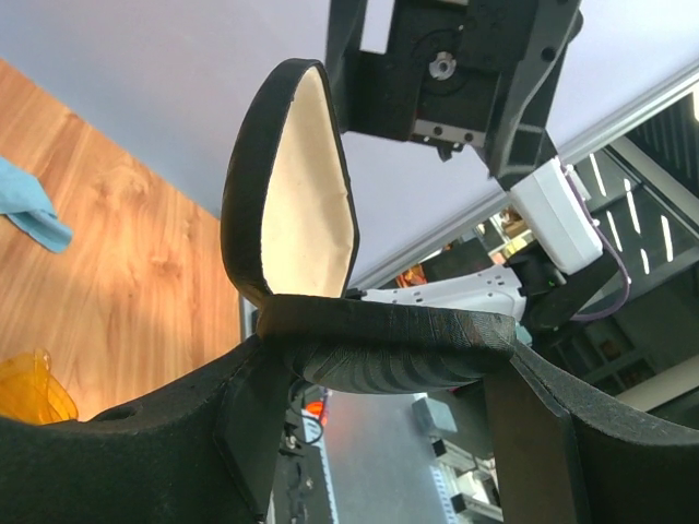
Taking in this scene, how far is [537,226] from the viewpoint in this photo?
47.6 cm

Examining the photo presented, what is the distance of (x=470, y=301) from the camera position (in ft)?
1.77

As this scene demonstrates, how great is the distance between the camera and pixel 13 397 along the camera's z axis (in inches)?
12.46

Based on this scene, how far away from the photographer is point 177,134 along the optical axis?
692 millimetres

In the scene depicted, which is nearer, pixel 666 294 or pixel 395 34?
pixel 395 34

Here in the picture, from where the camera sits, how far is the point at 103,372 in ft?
1.34

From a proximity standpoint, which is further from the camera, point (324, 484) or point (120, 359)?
point (324, 484)

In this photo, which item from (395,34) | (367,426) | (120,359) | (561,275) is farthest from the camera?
(367,426)

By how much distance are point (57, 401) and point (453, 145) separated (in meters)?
0.31

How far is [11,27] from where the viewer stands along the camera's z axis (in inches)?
22.10

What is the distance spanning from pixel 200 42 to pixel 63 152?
216mm

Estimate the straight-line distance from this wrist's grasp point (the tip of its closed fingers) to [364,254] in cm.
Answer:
78.5

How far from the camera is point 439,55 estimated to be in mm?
283

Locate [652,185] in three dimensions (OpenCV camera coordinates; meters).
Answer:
(2.858, -0.730, 4.186)

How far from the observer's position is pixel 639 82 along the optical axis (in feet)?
2.50

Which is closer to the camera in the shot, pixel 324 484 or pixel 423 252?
pixel 324 484

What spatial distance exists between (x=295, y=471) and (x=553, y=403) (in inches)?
20.18

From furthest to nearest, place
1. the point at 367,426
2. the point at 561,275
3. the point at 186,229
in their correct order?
the point at 367,426 → the point at 186,229 → the point at 561,275

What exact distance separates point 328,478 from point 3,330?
37.8 centimetres

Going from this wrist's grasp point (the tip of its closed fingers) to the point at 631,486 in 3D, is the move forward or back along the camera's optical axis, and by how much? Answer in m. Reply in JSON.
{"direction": "back", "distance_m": 0.097}

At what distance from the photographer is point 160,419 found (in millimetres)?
71

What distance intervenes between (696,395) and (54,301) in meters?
4.72

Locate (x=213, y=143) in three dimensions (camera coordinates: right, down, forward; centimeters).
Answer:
(-19.8, -17.4, 71.2)

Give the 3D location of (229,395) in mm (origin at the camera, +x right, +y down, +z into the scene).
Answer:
(-21, 24, 86)

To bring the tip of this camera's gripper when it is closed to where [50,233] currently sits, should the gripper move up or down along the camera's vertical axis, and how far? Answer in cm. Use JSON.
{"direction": "up", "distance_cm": 4.5}

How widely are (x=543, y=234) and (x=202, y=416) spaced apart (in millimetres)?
471

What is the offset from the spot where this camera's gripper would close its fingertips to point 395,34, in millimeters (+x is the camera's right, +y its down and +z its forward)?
(16, -160, 141)
